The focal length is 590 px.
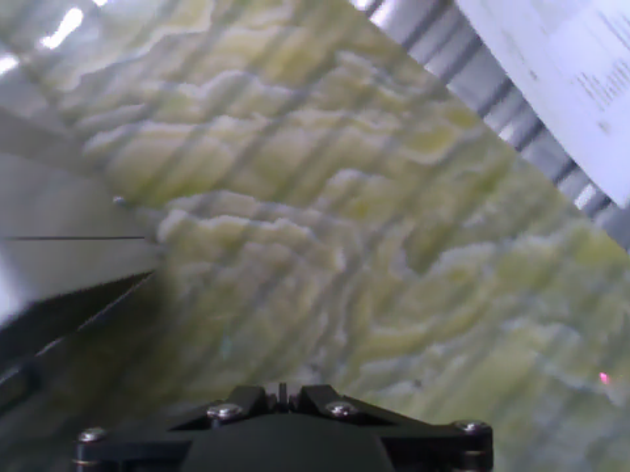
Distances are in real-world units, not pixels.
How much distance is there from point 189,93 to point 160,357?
207 mm

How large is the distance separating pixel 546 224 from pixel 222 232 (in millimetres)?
257

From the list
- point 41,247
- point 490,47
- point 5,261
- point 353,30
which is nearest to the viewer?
point 5,261

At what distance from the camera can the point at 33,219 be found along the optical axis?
0.801ft

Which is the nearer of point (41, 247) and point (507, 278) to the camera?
point (41, 247)

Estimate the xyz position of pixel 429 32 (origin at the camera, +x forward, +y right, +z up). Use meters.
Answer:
(0.476, 0.091, 0.163)

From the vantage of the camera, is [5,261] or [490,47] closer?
[5,261]

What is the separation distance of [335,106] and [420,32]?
0.091 metres

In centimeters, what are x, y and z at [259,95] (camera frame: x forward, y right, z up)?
(46.6, -4.4, 11.1)

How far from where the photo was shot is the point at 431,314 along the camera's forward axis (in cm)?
47.3

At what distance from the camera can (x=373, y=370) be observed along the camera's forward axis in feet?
1.541

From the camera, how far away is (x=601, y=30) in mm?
484

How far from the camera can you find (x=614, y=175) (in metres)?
0.484

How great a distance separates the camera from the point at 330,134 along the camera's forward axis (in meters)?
0.469

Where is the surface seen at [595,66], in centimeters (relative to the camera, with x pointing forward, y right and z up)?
(48.3, 22.4, 13.6)

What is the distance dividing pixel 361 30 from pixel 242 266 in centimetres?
21.0

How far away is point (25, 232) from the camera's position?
22.5 centimetres

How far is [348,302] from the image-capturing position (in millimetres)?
469

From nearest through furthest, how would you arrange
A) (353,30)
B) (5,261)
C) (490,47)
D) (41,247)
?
(5,261) → (41,247) → (490,47) → (353,30)

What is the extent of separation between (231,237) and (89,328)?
0.130 meters

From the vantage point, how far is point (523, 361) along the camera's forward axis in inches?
18.79

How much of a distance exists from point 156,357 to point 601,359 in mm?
351

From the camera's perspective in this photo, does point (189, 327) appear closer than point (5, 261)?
No
